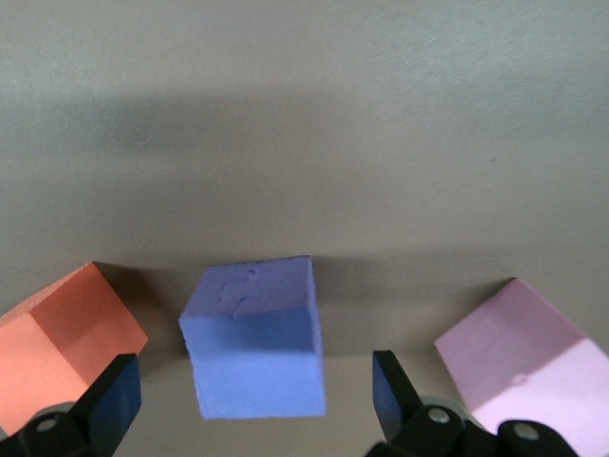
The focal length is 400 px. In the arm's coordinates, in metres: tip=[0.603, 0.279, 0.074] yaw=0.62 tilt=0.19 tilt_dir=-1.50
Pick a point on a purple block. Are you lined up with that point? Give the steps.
Purple block: pixel (253, 339)
Going straight down, the gripper lands at: (261, 338)
Error right in the image ≈ -0.003 m
Error up in the image ≈ -0.001 m
Image right, in the arm's axes = (cos(yaw), sin(yaw)) = (cos(0.62), sin(0.62)) = (0.814, 0.581)
Image up, in the arm's axes = (-sin(yaw), cos(yaw)) = (-0.581, 0.814)
Move = error right * image right + error up * image up = -0.003 * (0.814, 0.581) + (-0.001) * (-0.581, 0.814) = (-0.002, -0.003) m
Goal = tip + move = (0.603, 0.279) + (-0.002, -0.003) = (0.601, 0.276) m
Length of the move = sqrt((-0.002)^2 + (-0.003)^2) = 0.004 m
Lined up (within 0.02 m)? 0.004 < 0.02, so yes
